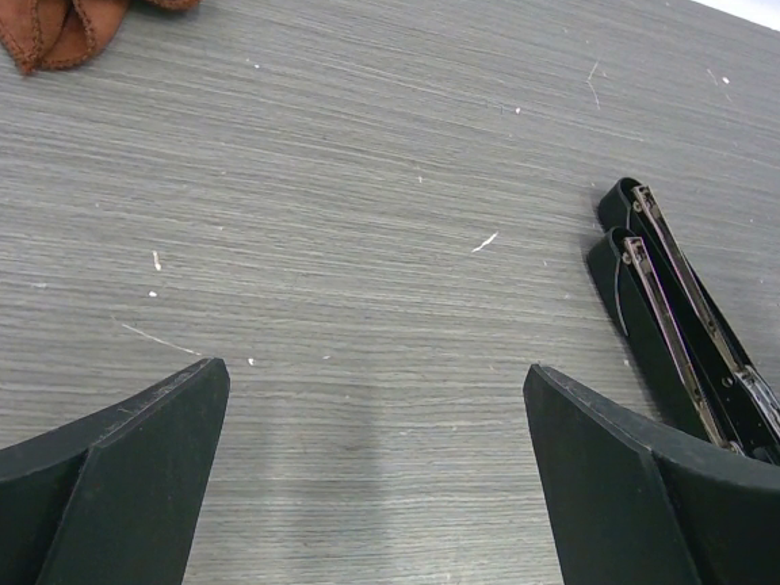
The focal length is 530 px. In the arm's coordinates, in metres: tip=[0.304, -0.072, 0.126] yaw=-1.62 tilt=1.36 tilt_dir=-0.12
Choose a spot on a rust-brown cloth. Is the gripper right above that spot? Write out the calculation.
Rust-brown cloth: at (52, 26)
Spot straight below the gripper: (301, 450)
Error right in the image: about -0.149 m
Error up in the image: about 0.198 m
Image right, in the arm's axes = (cos(yaw), sin(yaw)) = (cos(-1.62), sin(-1.62)) = (-0.049, -0.999)
Image up, in the arm's axes = (-sin(yaw), cos(yaw)) = (0.999, -0.049)
Move = error right * image right + error up * image up = -0.149 * (-0.049, -0.999) + 0.198 * (0.999, -0.049) = (0.205, 0.139) m
New position = tip + move = (0.304, -0.072) + (0.205, 0.139) = (0.509, 0.067) m
Length of the move = sqrt(0.205^2 + 0.139^2) = 0.248 m
Lined up (within 0.02 m)? 0.248 >= 0.02, so no
